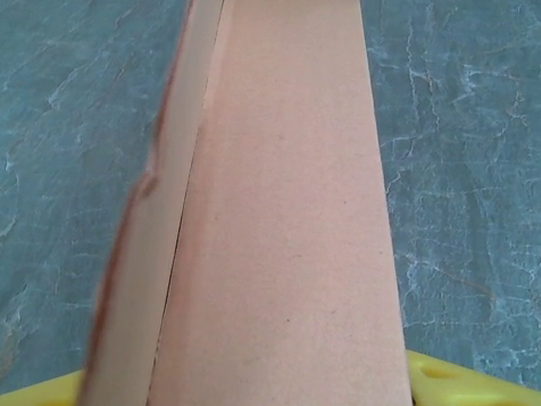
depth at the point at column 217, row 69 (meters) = 0.104
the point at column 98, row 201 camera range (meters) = 0.220
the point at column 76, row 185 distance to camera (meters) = 0.227
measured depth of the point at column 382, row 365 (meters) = 0.068
